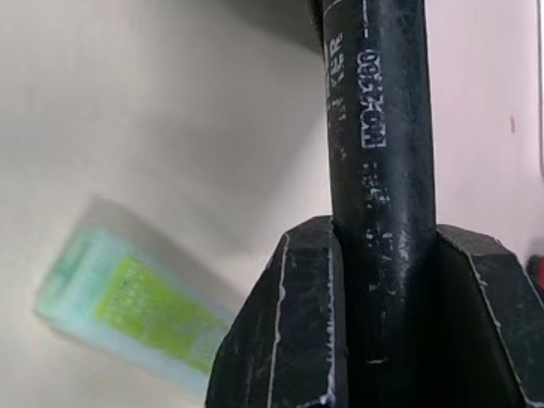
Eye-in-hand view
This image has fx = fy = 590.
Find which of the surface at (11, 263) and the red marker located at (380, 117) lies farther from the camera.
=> the surface at (11, 263)
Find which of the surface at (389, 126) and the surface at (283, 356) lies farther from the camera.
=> the surface at (389, 126)
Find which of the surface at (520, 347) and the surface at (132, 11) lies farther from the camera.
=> the surface at (132, 11)
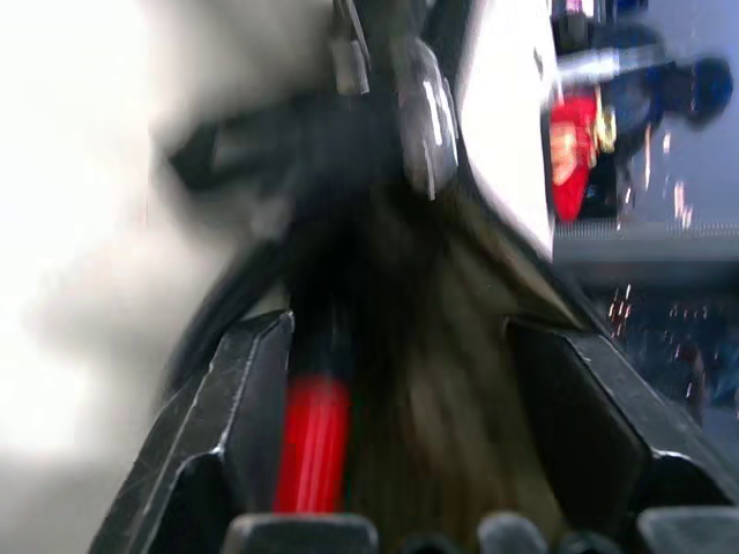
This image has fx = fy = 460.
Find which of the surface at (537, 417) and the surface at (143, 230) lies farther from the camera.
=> the surface at (143, 230)
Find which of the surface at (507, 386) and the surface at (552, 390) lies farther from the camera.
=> the surface at (507, 386)
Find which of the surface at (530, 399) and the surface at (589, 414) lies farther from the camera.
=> the surface at (530, 399)
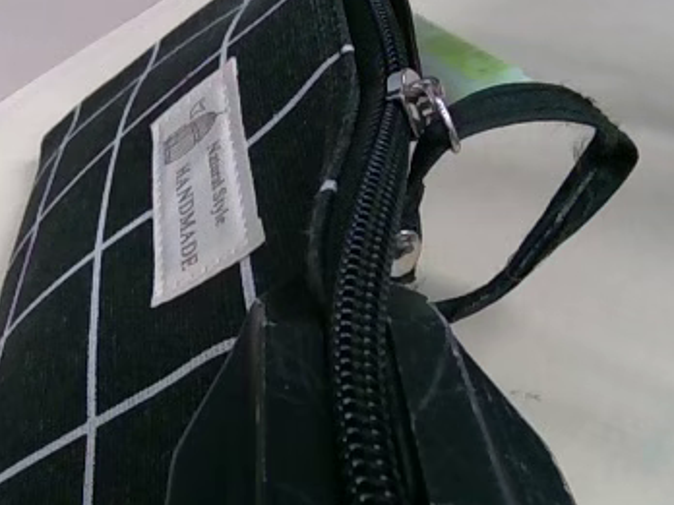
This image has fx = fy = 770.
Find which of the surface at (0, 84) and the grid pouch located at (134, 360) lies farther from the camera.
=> the surface at (0, 84)
